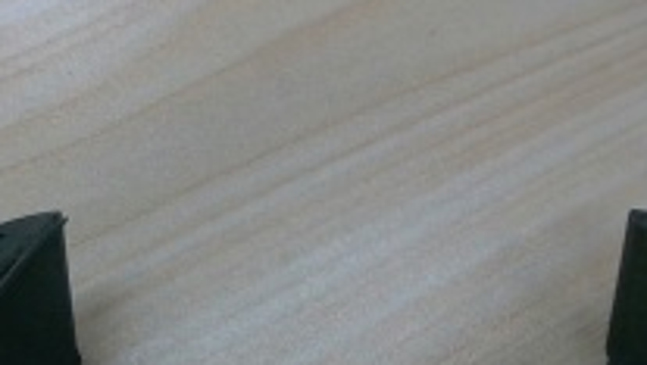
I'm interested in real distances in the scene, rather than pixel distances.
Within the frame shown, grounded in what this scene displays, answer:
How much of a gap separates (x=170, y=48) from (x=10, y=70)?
31 millimetres

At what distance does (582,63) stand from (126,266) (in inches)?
3.70

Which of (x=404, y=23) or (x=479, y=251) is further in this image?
(x=404, y=23)

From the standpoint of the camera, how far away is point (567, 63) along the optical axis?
13.5 centimetres

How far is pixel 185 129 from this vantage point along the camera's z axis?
0.401ft

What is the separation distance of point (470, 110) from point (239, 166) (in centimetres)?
4.4

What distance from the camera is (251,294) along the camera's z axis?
108 millimetres

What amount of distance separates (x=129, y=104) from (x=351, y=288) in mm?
54

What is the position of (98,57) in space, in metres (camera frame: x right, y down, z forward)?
(-0.044, -0.024, 0.130)

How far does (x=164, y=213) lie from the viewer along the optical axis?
11.4cm

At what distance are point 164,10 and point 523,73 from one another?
0.072 metres

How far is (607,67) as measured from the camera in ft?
0.444

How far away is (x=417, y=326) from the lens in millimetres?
107

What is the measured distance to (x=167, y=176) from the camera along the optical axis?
4.62 inches

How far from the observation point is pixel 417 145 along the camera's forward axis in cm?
12.4

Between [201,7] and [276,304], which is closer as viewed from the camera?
[276,304]

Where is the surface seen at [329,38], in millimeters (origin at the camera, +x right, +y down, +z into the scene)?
(1, -28, 135)

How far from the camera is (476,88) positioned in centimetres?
13.1

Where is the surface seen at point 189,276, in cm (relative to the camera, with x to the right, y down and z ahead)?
(-2.2, 1.5, 10.8)

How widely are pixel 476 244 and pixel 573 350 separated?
0.022 meters

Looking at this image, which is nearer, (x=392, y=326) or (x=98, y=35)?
(x=392, y=326)
